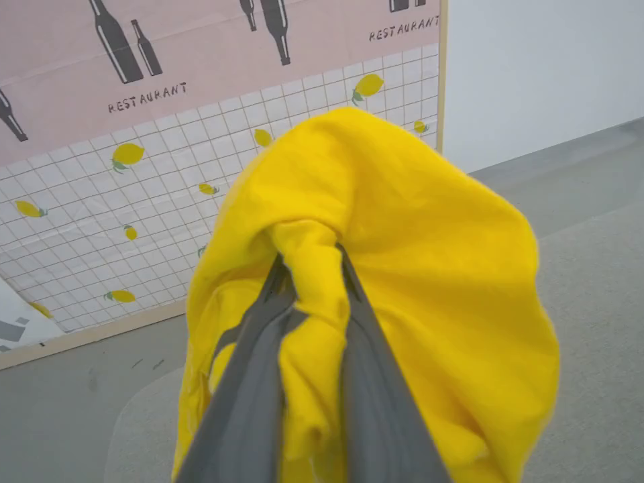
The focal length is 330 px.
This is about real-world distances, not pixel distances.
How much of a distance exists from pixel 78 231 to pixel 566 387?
3.279 feet

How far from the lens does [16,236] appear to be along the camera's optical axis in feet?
2.443

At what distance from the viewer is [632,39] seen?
3.669 feet

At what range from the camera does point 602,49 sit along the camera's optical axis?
110.9cm

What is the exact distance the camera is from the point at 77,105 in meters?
0.624

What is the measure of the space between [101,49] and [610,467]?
958 mm

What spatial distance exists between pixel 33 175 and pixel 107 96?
0.258m

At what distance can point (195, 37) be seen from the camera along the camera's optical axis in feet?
2.030

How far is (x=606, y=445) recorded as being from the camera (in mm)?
350

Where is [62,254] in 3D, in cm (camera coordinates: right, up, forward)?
(-68.0, -3.5, 81.1)

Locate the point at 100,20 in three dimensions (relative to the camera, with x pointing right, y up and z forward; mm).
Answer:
(-407, 409, 554)

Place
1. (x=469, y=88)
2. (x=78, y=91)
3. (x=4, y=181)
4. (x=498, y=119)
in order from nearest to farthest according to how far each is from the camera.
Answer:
(x=78, y=91) < (x=4, y=181) < (x=469, y=88) < (x=498, y=119)

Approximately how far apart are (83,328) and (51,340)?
111mm

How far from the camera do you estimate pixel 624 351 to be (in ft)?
1.374

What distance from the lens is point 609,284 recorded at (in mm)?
498

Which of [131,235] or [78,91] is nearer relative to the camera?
[78,91]

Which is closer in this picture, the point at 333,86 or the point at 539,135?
the point at 333,86

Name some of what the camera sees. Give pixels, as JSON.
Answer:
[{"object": "garment", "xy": [422, 254]}]
